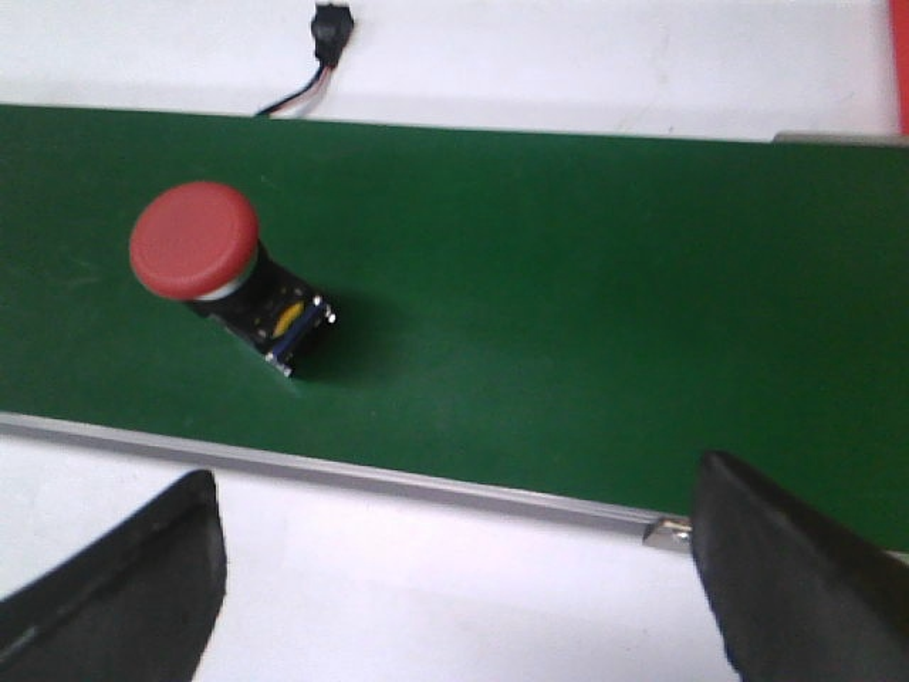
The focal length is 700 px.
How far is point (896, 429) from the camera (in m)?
0.226
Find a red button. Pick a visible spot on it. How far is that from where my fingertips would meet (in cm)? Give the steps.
Where the fingertips would meet: at (468, 516), depth ≈ 11.7 cm
Red button: at (193, 240), depth ≈ 19.7 cm
Ahead = object depth − fingertip depth = 19.7 − 11.7 = 8.0 cm
Right of the fingertips ≈ -7.5 cm
Down from the fingertips ≈ -5.6 cm
Straight-line distance = √(ahead² + right² + down²) = √(8.0² + (-7.5)² + (-5.6)²) = 12.3 cm
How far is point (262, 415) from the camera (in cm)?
25.9
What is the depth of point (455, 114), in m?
0.383
